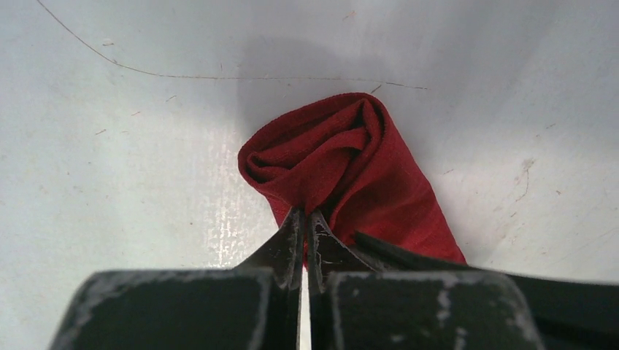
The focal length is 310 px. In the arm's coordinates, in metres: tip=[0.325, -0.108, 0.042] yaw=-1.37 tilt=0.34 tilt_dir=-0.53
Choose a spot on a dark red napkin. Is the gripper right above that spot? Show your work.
Dark red napkin: at (328, 160)
Going straight down, the gripper lands at: (294, 174)
Error right in the image ≈ 0.013 m
Error up in the image ≈ 0.022 m
Image right, in the arm's axes = (cos(yaw), sin(yaw)) = (cos(-1.37), sin(-1.37)) = (0.199, -0.980)
Image up, in the arm's axes = (-sin(yaw), cos(yaw)) = (0.980, 0.199)
Move = error right × image right + error up × image up = 0.013 × (0.199, -0.980) + 0.022 × (0.980, 0.199) = (0.024, -0.008) m
Target = tip + move = (0.325, -0.108) + (0.024, -0.008) = (0.349, -0.116) m
Distance to move = √(0.024² + (-0.008)²) = 0.025 m
Lined up (within 0.02 m)? 0.025 ≥ 0.02, so no
